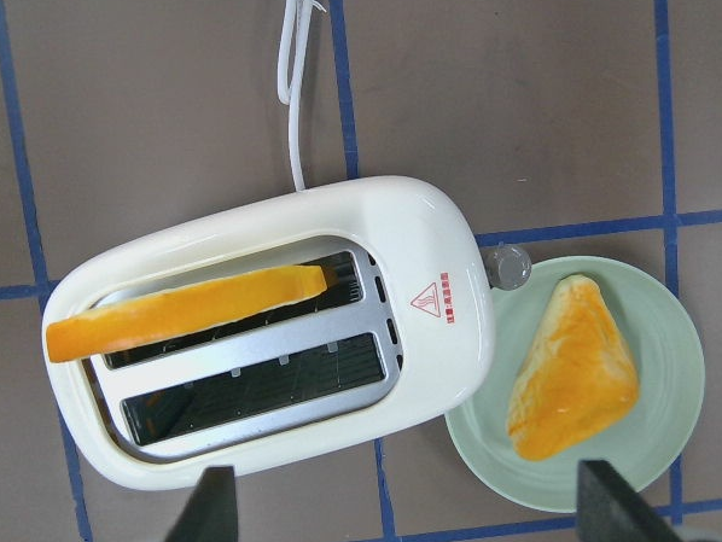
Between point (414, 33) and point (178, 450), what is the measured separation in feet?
1.054

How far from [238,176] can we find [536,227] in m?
0.231

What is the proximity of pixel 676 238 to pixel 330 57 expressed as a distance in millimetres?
300

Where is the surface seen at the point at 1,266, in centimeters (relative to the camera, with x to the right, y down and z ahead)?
(-27.5, -0.4, 42.8)

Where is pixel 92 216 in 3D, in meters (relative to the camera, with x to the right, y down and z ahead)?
(-0.203, -0.041, 0.423)

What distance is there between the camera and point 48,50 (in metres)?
0.405

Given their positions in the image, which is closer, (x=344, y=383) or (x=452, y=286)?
(x=452, y=286)

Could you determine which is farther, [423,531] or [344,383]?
[423,531]

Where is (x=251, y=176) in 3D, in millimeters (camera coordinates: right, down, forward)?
(-82, -71, 420)

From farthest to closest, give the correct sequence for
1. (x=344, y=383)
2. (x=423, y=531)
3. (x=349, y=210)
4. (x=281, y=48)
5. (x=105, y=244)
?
(x=423, y=531), (x=105, y=244), (x=281, y=48), (x=344, y=383), (x=349, y=210)

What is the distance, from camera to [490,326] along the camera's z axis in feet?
0.915

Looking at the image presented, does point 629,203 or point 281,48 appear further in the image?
point 629,203

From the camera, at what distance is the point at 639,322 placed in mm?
436

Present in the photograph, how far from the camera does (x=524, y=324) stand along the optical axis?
436mm

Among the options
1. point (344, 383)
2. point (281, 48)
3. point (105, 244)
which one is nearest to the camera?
point (344, 383)

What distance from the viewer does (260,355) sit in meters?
0.277

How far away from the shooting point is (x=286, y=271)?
21.7 centimetres

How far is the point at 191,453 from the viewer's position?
28.8 centimetres

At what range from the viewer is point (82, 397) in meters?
0.275

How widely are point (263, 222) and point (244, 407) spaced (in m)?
0.104

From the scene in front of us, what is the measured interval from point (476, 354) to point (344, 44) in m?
0.255

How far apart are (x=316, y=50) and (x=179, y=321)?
278 millimetres

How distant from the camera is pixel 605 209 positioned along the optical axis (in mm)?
428
